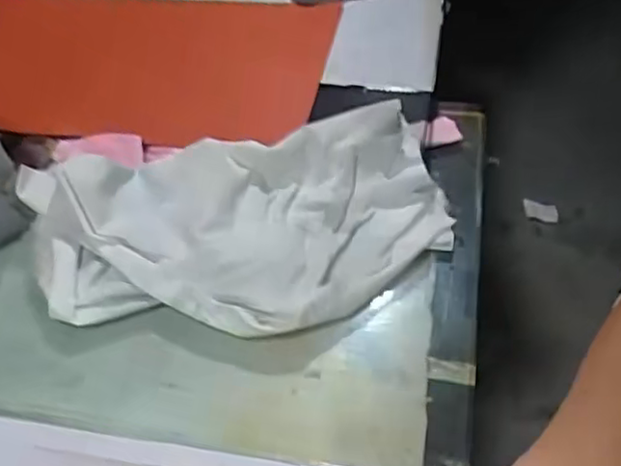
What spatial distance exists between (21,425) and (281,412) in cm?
14.9

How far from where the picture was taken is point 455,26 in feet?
2.603

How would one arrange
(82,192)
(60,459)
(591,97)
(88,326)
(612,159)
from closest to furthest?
1. (60,459)
2. (88,326)
3. (82,192)
4. (591,97)
5. (612,159)

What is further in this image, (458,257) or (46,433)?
(458,257)

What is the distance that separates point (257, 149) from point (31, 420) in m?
0.231

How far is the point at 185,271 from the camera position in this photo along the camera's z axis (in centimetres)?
43.6

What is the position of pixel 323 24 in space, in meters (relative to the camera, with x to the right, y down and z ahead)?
(0.012, -0.190, 0.622)

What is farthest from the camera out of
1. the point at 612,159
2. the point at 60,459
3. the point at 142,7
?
the point at 612,159

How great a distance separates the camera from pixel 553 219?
4.968 feet

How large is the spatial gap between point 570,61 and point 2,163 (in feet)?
2.525

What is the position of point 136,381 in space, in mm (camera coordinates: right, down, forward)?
(-104, 90, 408)

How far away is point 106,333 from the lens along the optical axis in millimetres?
431

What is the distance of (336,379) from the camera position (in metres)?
0.402

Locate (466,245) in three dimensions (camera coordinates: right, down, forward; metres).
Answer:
(0.108, 0.009, 0.469)

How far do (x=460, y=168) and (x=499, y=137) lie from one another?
0.557 metres

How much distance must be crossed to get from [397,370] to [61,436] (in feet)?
0.645

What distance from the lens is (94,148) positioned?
51.0cm

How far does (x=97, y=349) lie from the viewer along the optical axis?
1.392 ft

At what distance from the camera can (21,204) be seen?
1.596 ft

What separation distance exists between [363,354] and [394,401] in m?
0.035

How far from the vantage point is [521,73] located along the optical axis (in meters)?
0.936

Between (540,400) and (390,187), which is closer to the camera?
(390,187)

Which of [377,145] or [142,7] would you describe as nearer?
[377,145]
